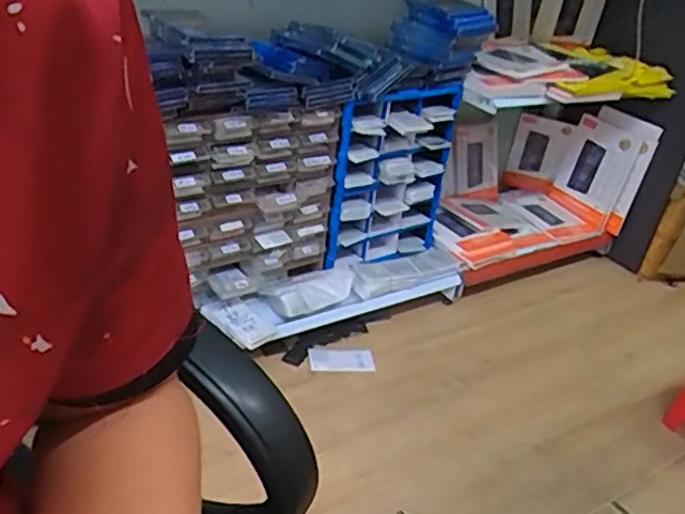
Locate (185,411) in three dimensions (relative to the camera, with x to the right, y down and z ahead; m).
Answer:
(-0.095, 0.094, 0.408)

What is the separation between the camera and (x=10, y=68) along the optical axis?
21.5 centimetres

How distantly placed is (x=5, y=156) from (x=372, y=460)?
3.984 ft

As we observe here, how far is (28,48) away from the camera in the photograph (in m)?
0.216

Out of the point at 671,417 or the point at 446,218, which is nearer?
the point at 671,417

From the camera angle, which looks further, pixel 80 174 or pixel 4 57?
pixel 80 174

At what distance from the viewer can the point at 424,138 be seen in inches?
65.09

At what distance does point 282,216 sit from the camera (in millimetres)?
1512

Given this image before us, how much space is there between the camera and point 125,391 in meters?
0.358

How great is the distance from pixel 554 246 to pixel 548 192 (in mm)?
409

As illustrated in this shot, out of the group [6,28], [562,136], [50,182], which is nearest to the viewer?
[6,28]

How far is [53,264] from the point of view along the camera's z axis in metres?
0.247

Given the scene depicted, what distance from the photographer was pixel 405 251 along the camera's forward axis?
1.846 metres

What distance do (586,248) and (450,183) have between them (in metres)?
0.465

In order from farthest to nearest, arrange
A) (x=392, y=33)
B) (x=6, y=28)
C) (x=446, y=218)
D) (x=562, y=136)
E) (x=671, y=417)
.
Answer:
(x=562, y=136) → (x=446, y=218) → (x=392, y=33) → (x=671, y=417) → (x=6, y=28)

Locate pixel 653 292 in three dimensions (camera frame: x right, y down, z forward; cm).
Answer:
(89.0, 10.1, 190.5)

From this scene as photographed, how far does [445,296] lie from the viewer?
1.865 m

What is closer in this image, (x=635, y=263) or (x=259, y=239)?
(x=259, y=239)

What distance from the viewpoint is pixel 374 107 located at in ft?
5.138

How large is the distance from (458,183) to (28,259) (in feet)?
6.508

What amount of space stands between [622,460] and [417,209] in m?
0.770

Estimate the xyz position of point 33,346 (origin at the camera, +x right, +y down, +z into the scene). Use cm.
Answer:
(-12.2, 3.6, 26.6)

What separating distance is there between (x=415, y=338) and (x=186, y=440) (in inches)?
53.72
